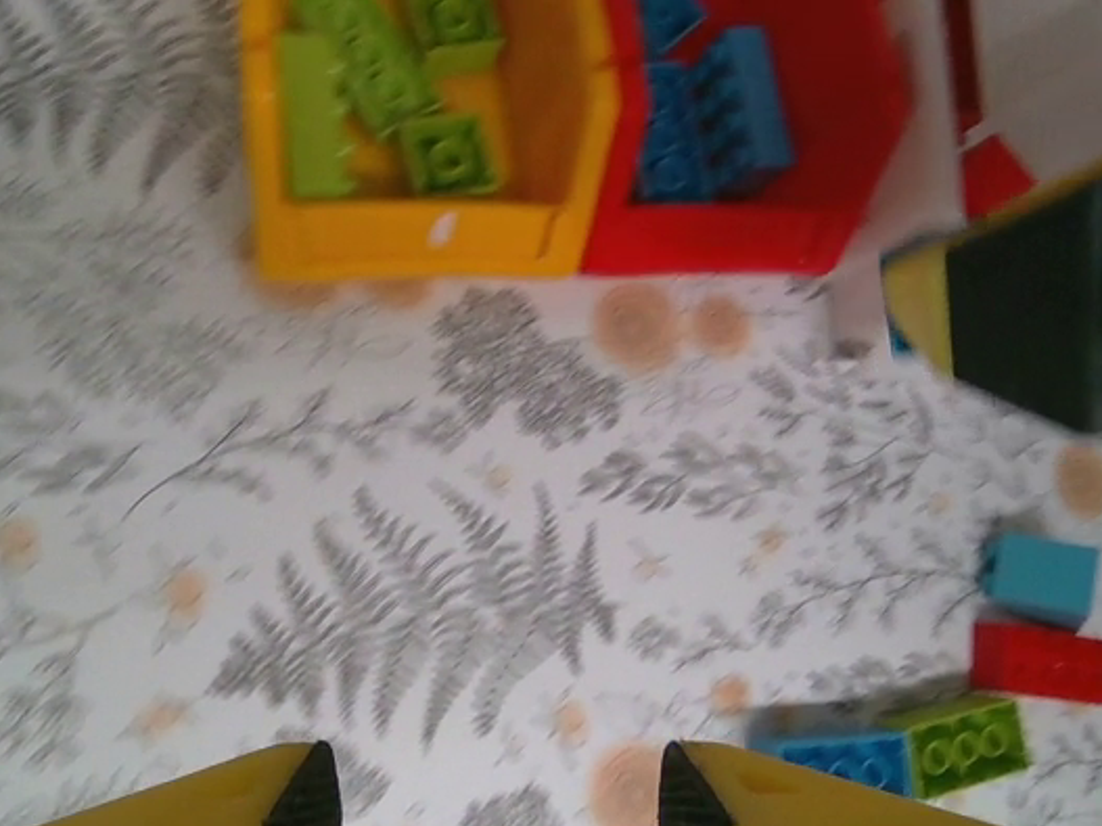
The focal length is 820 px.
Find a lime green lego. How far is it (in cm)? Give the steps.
Pixel: (967, 741)
Edge pixels: (947, 706), (972, 786)
Size in the image = √((972 - 947)² + (786 - 706)²) = 84 px
True size ≈ 3.5 cm
Depth = focal length × true size / size in the image = 820 × 3.5 / 84 = 34.2 cm
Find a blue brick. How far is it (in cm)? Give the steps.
Pixel: (1036, 576)
Edge pixels: (1030, 616), (1047, 539)
Size in the image = √((1047 - 1030)² + (616 - 539)²) = 79 px
True size ≈ 3.7 cm
Depth = focal length × true size / size in the image = 820 × 3.7 / 79 = 38.4 cm
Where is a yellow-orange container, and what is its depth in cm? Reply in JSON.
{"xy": [548, 105], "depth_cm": 30.0}
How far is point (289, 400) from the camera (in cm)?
30.7
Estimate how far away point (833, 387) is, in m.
0.378
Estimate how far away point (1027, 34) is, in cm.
37.9
